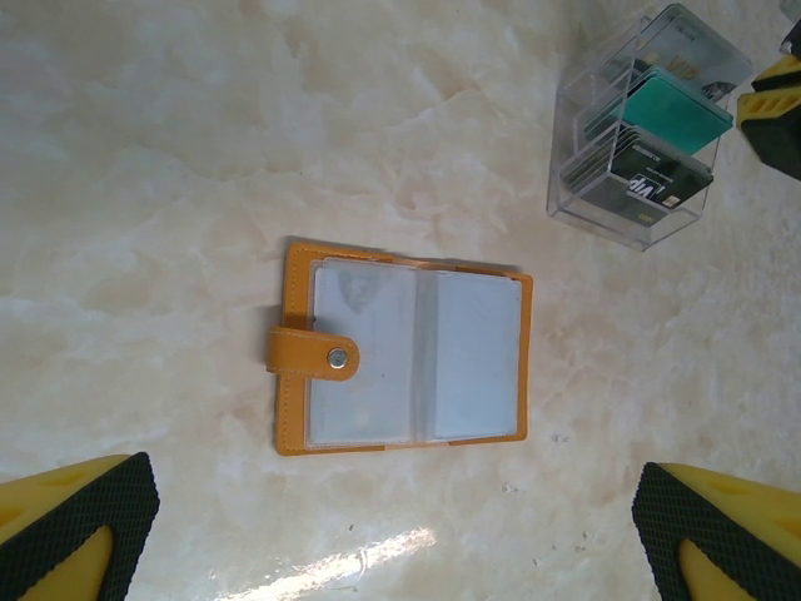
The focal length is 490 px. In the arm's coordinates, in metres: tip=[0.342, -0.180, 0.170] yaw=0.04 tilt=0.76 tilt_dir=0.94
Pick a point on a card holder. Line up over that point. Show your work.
Card holder: pixel (429, 337)
Spot straight below the gripper: (223, 411)
Gap right in the picture ≈ 0.104 m
Gap up in the picture ≈ 0.038 m
Picture right, in the arm's axes = (cos(yaw), sin(yaw)) = (cos(0.04), sin(0.04)) = (0.999, 0.040)
Picture up, in the arm's axes = (-sin(yaw), cos(yaw)) = (-0.040, 0.999)
Move = gap right * picture right + gap up * picture up = 0.104 * (0.999, 0.040) + 0.038 * (-0.040, 0.999) = (0.102, 0.042) m
Target = tip + move = (0.342, -0.180) + (0.102, 0.042) = (0.444, -0.138) m
Length of the move = sqrt(0.102^2 + 0.042^2) = 0.110 m
Lined up already (within 0.02 m)? 0.110 >= 0.02, so no
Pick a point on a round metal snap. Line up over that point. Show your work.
Round metal snap: pixel (338, 357)
Spot straight below the gripper: (223, 411)
Gap right in the picture ≈ 0.046 m
Gap up in the picture ≈ 0.026 m
Picture right, in the arm's axes = (cos(yaw), sin(yaw)) = (cos(0.04), sin(0.04)) = (0.999, 0.040)
Picture up, in the arm's axes = (-sin(yaw), cos(yaw)) = (-0.040, 0.999)
Move = gap right * picture right + gap up * picture up = 0.046 * (0.999, 0.040) + 0.026 * (-0.040, 0.999) = (0.045, 0.028) m
Target = tip + move = (0.342, -0.180) + (0.045, 0.028) = (0.387, -0.152) m
Length of the move = sqrt(0.045^2 + 0.028^2) = 0.053 m
Lined up already (within 0.02 m)? 0.053 >= 0.02, so no
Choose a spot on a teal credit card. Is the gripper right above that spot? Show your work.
Teal credit card: pixel (671, 112)
Spot straight below the gripper: (223, 411)
Gap right in the picture ≈ 0.257 m
Gap up in the picture ≈ 0.187 m
Picture right, in the arm's axes = (cos(yaw), sin(yaw)) = (cos(0.04), sin(0.04)) = (0.999, 0.040)
Picture up, in the arm's axes = (-sin(yaw), cos(yaw)) = (-0.040, 0.999)
Move = gap right * picture right + gap up * picture up = 0.257 * (0.999, 0.040) + 0.187 * (-0.040, 0.999) = (0.249, 0.197) m
Target = tip + move = (0.342, -0.180) + (0.249, 0.197) = (0.591, 0.017) m
Length of the move = sqrt(0.249^2 + 0.197^2) = 0.318 m
Lined up (within 0.02 m)? 0.318 >= 0.02, so no
